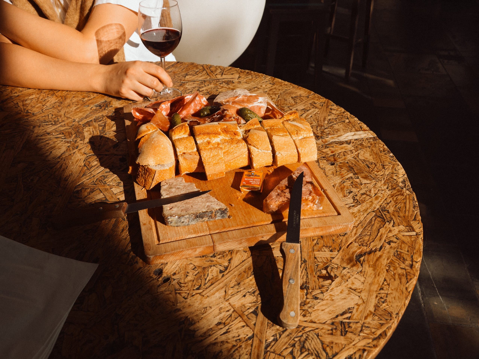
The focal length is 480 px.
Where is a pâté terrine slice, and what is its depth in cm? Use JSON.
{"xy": [190, 206], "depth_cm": 62.5}
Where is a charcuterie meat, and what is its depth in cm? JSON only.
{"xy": [285, 192], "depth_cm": 64.9}
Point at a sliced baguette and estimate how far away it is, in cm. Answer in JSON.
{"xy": [155, 159], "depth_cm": 66.2}
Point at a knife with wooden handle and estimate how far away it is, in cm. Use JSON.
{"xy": [292, 259], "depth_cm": 56.5}
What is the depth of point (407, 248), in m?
0.60
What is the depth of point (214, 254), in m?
0.60
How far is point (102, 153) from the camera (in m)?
0.76
